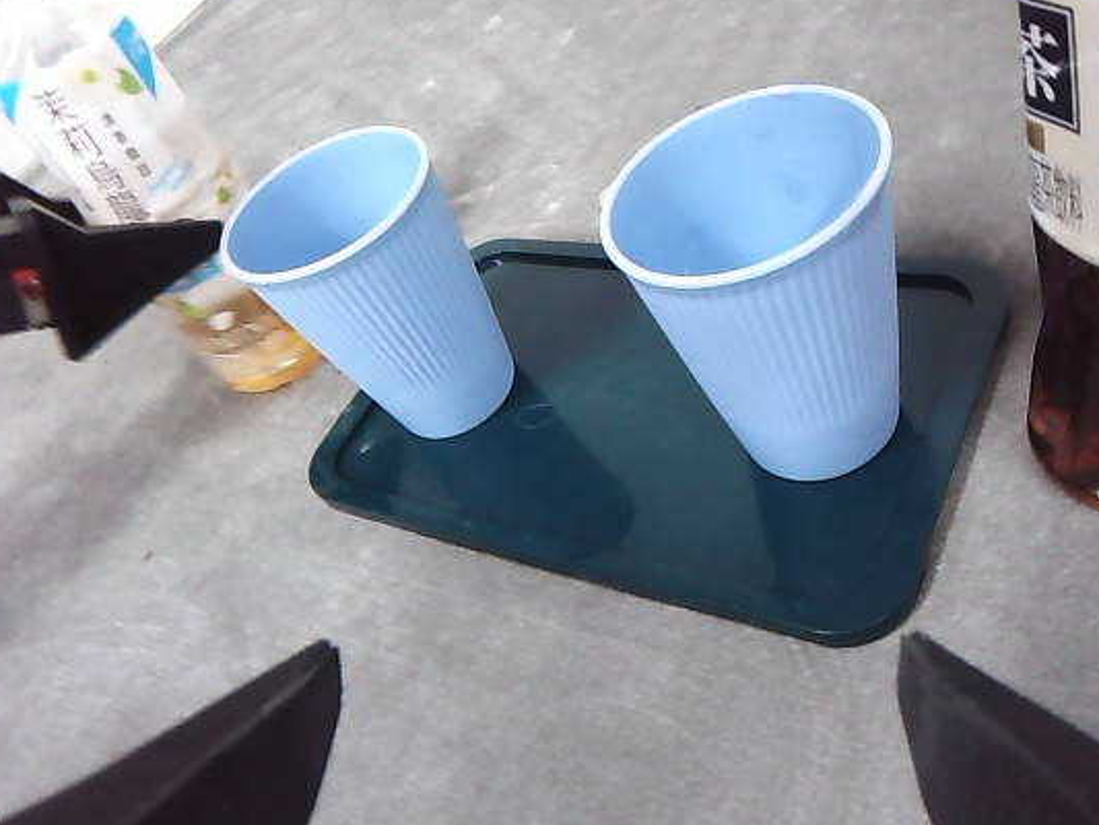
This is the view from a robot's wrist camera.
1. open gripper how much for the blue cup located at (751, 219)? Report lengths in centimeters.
roughly 7.6cm
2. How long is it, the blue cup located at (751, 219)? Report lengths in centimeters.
roughly 11.9cm
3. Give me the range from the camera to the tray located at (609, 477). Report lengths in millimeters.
roughly 359mm
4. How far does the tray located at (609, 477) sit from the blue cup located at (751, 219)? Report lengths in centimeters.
roughly 11.1cm
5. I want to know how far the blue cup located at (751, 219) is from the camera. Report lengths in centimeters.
roughly 31.4cm
